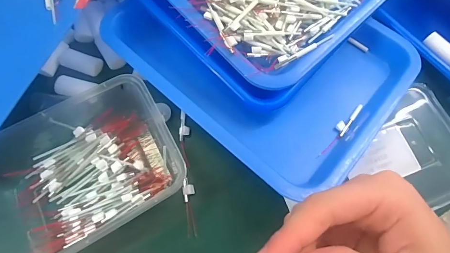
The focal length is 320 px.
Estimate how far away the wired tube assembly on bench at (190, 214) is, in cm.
29.6
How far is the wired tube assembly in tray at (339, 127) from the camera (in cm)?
31.0
